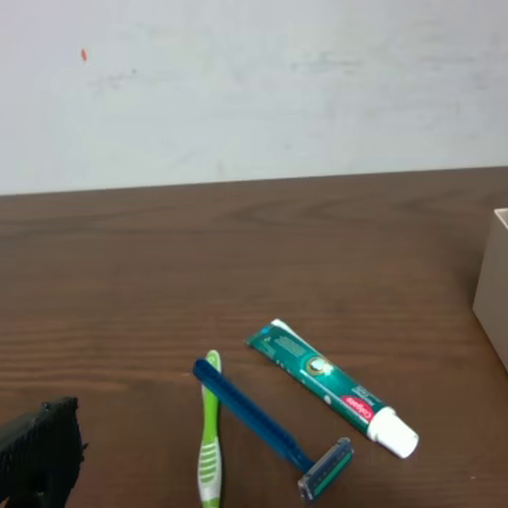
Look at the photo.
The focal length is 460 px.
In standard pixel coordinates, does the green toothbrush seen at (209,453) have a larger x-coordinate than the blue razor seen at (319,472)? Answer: No
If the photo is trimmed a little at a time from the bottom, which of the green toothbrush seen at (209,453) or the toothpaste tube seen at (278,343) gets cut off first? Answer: The green toothbrush
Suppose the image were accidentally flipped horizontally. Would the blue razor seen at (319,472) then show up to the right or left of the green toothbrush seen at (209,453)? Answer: Left
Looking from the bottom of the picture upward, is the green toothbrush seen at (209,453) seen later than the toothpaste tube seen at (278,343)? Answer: No
